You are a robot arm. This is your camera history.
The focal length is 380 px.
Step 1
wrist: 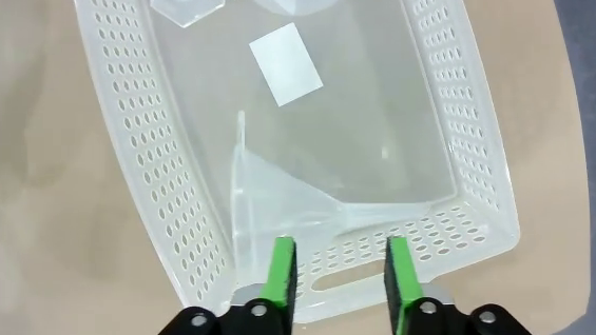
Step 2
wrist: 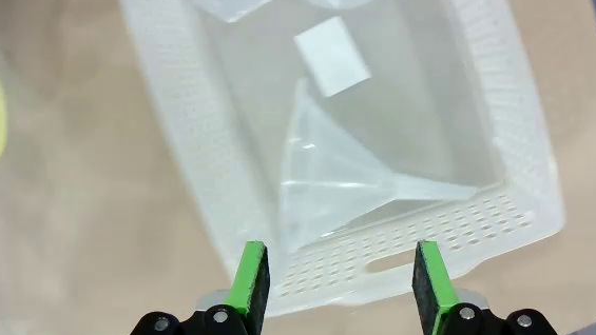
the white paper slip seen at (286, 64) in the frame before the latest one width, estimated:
1.4 inches
